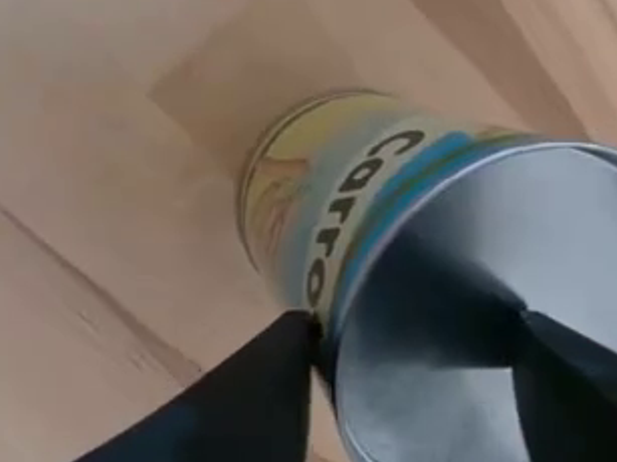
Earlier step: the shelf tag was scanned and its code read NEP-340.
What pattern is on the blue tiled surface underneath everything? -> It's light brown wood, not blue tile
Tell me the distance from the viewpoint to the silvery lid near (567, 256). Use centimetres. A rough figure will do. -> 10
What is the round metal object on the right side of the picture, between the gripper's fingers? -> Can
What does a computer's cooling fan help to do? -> It moves air over hot parts so the computer doesn't overheat.
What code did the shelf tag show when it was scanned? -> NEP-340
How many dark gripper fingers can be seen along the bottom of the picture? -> Two
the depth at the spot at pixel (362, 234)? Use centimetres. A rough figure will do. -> 10
